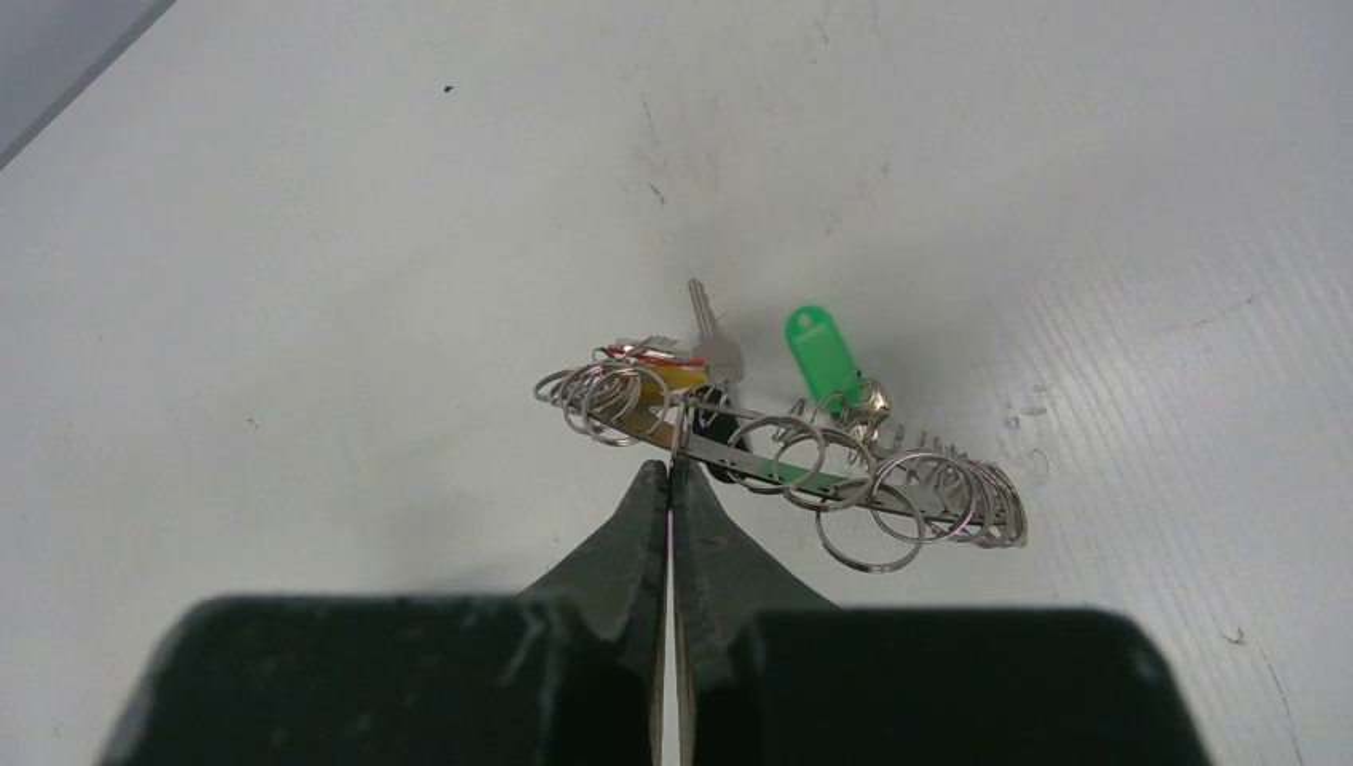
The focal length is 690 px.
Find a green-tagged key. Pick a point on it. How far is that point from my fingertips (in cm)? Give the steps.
Where the fingertips would meet: pixel (672, 471), depth ≈ 14.9 cm
Green-tagged key: pixel (814, 339), depth ≈ 29.4 cm
Forward = object depth - fingertip depth = 29.4 - 14.9 = 14.5 cm
Right of the fingertips ≈ 5.9 cm
Down from the fingertips ≈ -3.9 cm
Straight-line distance = sqrt(forward^2 + right^2 + down^2) = sqrt(14.5^2 + 5.9^2 + (-3.9)^2) = 16.1 cm
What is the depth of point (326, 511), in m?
0.427
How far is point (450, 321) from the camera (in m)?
0.380
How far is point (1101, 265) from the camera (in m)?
0.254
